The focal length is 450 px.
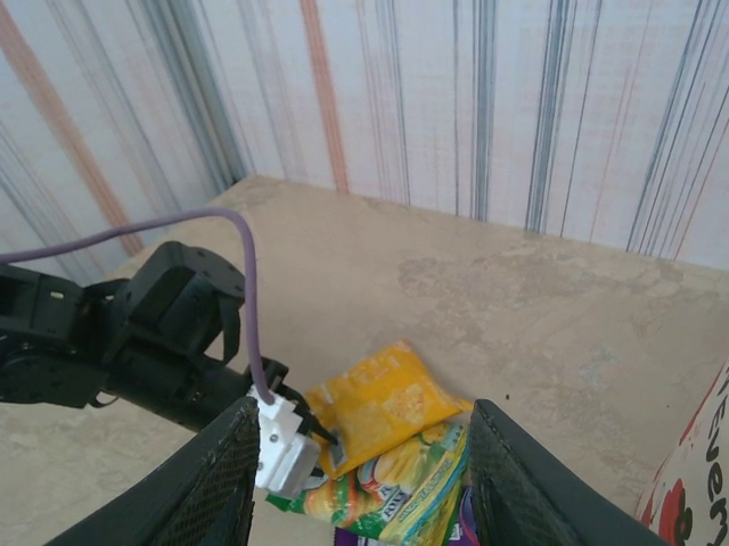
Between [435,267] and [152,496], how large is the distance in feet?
1.952

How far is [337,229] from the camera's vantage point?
75.4cm

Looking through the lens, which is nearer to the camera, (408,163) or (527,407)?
(527,407)

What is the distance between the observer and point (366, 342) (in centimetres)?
55.5

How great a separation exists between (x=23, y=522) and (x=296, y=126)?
0.666m

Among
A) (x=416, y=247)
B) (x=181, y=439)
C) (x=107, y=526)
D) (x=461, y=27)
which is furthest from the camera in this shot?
(x=416, y=247)

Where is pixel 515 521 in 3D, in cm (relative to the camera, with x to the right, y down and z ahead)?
(2.5, 4.1, 7.2)

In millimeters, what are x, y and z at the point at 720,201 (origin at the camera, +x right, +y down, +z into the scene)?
(414, -79, 513)

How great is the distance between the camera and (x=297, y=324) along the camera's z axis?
595 millimetres

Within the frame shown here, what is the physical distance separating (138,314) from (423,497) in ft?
0.838

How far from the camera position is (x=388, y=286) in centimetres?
62.8

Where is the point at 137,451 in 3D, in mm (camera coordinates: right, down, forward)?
(-244, 197, 484)

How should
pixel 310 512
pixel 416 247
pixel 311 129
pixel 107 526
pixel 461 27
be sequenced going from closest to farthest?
1. pixel 107 526
2. pixel 310 512
3. pixel 461 27
4. pixel 416 247
5. pixel 311 129

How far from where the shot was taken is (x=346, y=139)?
0.764 m

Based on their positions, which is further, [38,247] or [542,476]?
[38,247]

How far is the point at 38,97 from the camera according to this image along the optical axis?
0.665m

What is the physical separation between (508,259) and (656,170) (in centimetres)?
20.5

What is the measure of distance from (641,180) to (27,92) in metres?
0.855

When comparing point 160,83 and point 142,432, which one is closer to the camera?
point 142,432

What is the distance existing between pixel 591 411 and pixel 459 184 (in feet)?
1.249

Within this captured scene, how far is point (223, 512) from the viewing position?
0.079 metres

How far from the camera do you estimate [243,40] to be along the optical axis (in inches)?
29.69

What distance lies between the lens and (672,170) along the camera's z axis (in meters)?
0.521
